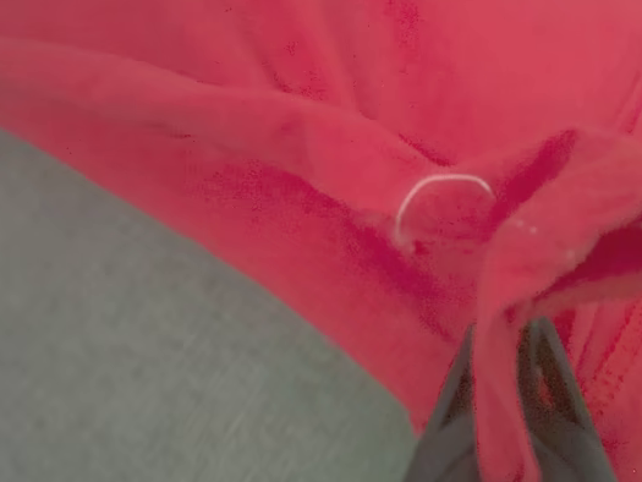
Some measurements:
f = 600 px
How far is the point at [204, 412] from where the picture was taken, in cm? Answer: 16.9 centimetres
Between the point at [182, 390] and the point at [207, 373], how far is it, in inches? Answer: 0.3 inches
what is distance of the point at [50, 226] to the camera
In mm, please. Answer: 202 millimetres
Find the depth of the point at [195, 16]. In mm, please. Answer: 193 millimetres
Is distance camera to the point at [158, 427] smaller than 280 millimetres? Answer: yes
